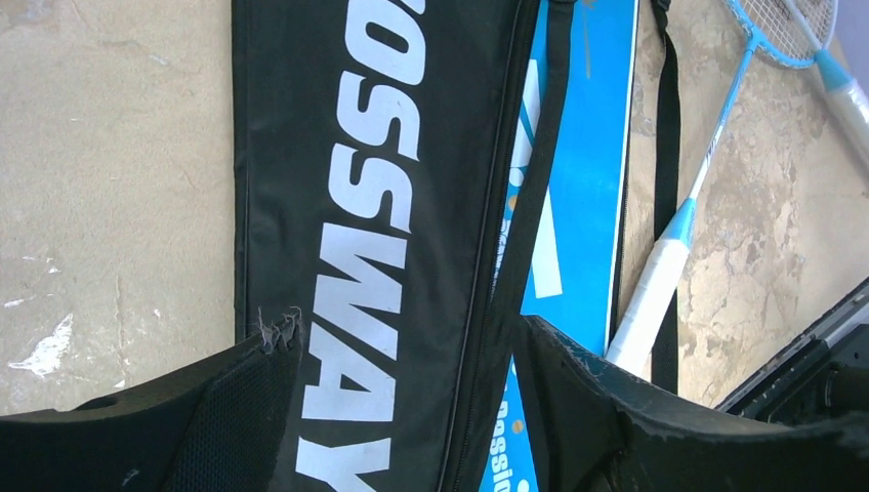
One statement says the white grip tape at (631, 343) is right of the image centre; another says it is left. Which should be rejected, the second or the first? Answer: the second
Which side should I shove the white grip tape from, right or left, so it slides out of the frame across the more distant side edge? Answer: right
